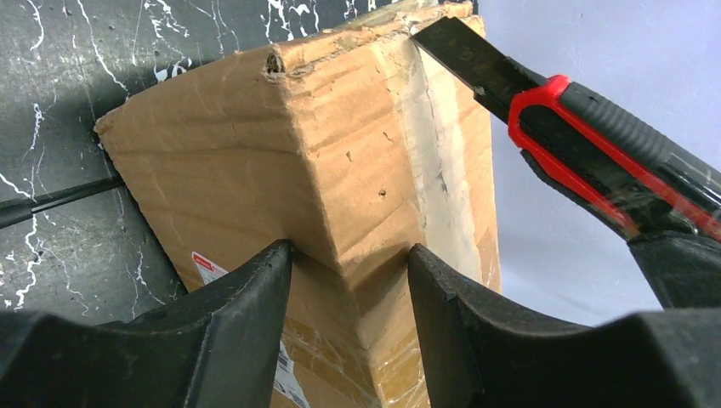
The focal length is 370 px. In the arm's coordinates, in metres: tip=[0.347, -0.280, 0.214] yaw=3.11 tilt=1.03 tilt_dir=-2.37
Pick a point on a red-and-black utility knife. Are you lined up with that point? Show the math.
Red-and-black utility knife: at (594, 152)
Going straight down, the gripper lands at: (347, 251)
Error right in the picture ≈ 0.032 m
Error up in the picture ≈ 0.042 m
Picture right, in the arm's axes = (cos(yaw), sin(yaw)) = (cos(3.11), sin(3.11)) = (-1.000, 0.032)
Picture up, in the arm's axes = (-sin(yaw), cos(yaw)) = (-0.032, -1.000)
Move = error right · picture right + error up · picture up = 0.032 · (-1.000, 0.032) + 0.042 · (-0.032, -1.000) = (-0.033, -0.041) m
New position = tip + move = (0.347, -0.280) + (-0.033, -0.041) = (0.314, -0.321) m
Distance to move = √((-0.033)² + (-0.041)²) = 0.053 m
Lined up (within 0.02 m)? 0.053 ≥ 0.02, so no
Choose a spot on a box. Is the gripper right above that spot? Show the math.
Box: at (311, 142)
Going straight down, the gripper lands at: (347, 251)
Error right in the picture ≈ -0.031 m
Error up in the picture ≈ 0.045 m
Picture right, in the arm's axes = (cos(yaw), sin(yaw)) = (cos(3.11), sin(3.11)) = (-1.000, 0.032)
Picture up, in the arm's axes = (-sin(yaw), cos(yaw)) = (-0.032, -1.000)
Move = error right · picture right + error up · picture up = -0.031 · (-1.000, 0.032) + 0.045 · (-0.032, -1.000) = (0.030, -0.046) m
New position = tip + move = (0.347, -0.280) + (0.030, -0.046) = (0.377, -0.326) m
Distance to move = √(0.030² + (-0.046)²) = 0.055 m
Lined up (within 0.02 m)? 0.055 ≥ 0.02, so no
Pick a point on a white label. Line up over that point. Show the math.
White label: at (286, 386)
Going straight down, the gripper lands at: (347, 251)
Error right in the picture ≈ 0.015 m (measured parallel to the ground, though from here the point appears left of the landing spot)
Error up in the picture ≈ -0.106 m
Picture right, in the arm's axes = (cos(yaw), sin(yaw)) = (cos(3.11), sin(3.11)) = (-1.000, 0.032)
Picture up, in the arm's axes = (-sin(yaw), cos(yaw)) = (-0.032, -1.000)
Move = error right · picture right + error up · picture up = 0.015 · (-1.000, 0.032) + (-0.106) · (-0.032, -1.000) = (-0.012, 0.106) m
New position = tip + move = (0.347, -0.280) + (-0.012, 0.106) = (0.335, -0.174) m
Distance to move = √((-0.012)² + 0.106²) = 0.107 m
Lined up to begin with (within 0.02 m)? 0.107 ≥ 0.02, so no
